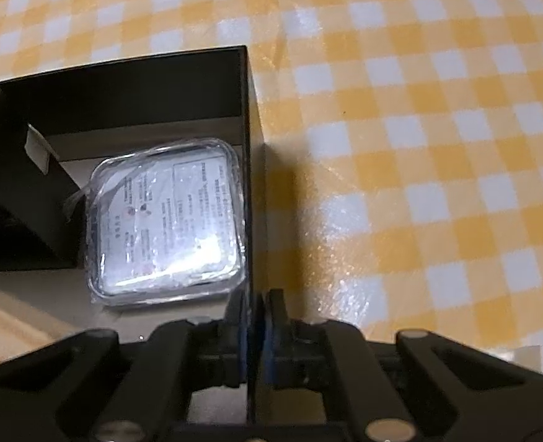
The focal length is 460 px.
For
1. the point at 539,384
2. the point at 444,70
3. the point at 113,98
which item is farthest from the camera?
the point at 444,70

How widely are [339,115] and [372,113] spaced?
0.059ft

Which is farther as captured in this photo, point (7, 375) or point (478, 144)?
point (478, 144)

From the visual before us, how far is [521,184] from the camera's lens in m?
0.219

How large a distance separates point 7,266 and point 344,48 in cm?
22.5

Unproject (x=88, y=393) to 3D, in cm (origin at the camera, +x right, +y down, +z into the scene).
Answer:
(-3.2, 3.1, 7.4)

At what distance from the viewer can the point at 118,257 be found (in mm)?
211

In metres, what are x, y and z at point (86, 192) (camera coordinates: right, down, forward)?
(-0.095, -0.014, 0.225)

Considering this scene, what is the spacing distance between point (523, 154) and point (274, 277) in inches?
5.91

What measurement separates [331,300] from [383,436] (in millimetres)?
146

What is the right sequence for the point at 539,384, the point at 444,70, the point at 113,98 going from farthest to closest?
the point at 444,70 > the point at 113,98 > the point at 539,384

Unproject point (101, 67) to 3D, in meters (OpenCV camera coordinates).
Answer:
(-0.074, -0.066, 0.183)

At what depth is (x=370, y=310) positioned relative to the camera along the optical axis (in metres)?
0.202

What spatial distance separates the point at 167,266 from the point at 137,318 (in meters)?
0.029

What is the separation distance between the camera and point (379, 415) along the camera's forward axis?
0.065m

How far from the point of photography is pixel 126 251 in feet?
0.694

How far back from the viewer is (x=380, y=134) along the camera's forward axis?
0.766 ft

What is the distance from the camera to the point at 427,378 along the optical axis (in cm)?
7.8

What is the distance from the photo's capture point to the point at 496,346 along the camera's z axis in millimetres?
191

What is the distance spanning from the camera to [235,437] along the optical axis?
0.203ft

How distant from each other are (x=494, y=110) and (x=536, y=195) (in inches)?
2.12

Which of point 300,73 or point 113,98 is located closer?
point 113,98
